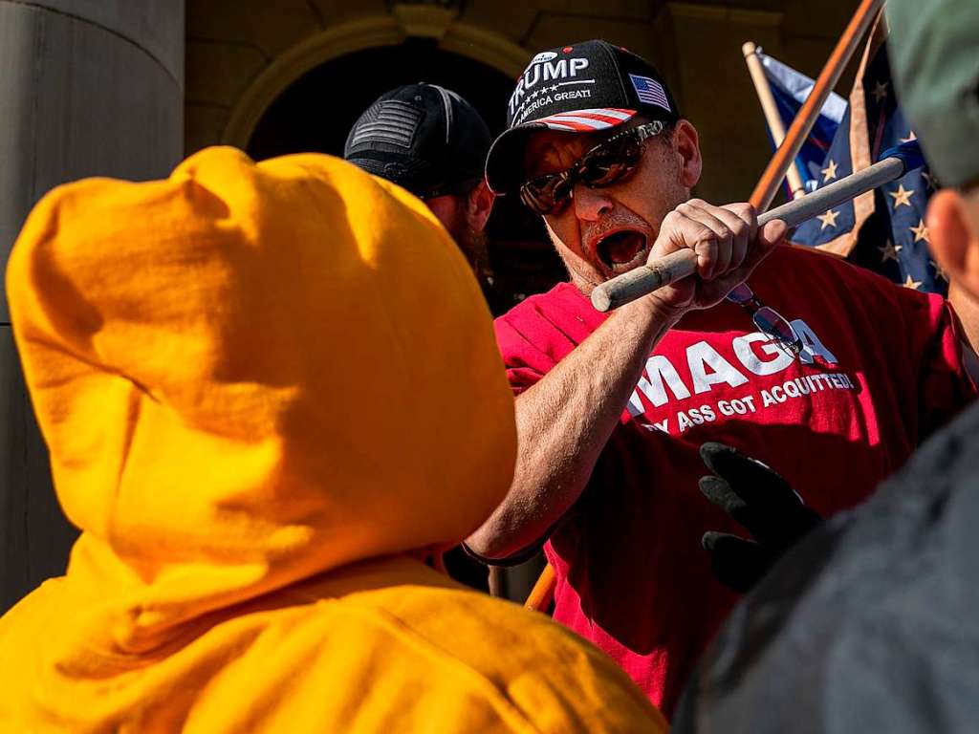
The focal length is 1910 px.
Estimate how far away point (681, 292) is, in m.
2.13
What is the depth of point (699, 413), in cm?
218.7
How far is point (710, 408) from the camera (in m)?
2.19
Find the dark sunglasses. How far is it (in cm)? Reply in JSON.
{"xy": [590, 169], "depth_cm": 239.9}
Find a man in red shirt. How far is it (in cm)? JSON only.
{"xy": [679, 364], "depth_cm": 224.2}
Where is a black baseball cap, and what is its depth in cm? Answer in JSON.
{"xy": [576, 100], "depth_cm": 241.4}
